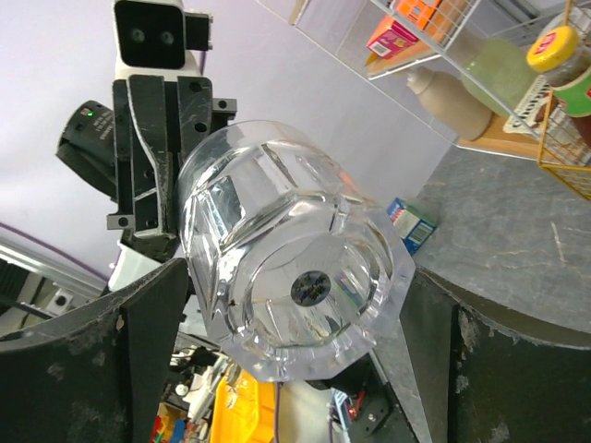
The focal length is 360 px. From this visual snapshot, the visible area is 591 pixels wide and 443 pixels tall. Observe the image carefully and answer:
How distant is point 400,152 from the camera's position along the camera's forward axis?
0.830 metres

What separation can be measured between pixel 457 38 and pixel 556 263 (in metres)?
0.351

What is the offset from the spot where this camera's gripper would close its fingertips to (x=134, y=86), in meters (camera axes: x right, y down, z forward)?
(-0.092, -0.099, 0.063)

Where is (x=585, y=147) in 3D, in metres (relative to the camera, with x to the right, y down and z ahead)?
(0.374, -0.096, 0.457)

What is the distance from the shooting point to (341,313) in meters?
0.122

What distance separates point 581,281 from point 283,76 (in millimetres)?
621

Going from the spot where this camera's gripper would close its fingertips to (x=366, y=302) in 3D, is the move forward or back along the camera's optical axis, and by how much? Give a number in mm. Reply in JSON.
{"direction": "back", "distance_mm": 27}

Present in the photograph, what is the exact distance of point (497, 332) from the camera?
7.5 centimetres

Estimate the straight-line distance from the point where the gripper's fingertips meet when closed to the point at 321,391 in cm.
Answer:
68.6

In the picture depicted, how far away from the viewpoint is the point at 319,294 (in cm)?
11.9

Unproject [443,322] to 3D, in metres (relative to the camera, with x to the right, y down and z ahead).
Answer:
(0.042, 0.028, 0.100)

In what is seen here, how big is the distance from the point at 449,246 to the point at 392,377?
0.780 feet

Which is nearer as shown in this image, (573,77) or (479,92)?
(573,77)

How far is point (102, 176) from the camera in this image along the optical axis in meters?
0.309

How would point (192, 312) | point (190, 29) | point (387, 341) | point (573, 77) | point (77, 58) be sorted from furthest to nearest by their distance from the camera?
point (77, 58) > point (387, 341) > point (192, 312) > point (573, 77) > point (190, 29)

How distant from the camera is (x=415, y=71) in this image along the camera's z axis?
2.076 feet

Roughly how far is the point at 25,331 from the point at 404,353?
59.1 cm

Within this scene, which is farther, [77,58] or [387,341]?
[77,58]

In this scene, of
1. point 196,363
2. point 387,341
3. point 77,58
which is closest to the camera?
point 387,341

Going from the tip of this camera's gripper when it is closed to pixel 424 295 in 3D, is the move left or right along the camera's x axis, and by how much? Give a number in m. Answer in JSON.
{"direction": "right", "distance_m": 0.043}

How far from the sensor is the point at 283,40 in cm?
73.5

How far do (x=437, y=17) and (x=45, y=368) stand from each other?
0.526 m

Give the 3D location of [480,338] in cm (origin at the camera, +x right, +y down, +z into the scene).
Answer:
(4.2, 2.6, 8.1)

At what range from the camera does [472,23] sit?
2.566ft

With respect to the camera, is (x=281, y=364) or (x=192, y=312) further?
(x=192, y=312)

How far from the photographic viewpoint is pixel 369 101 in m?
0.788
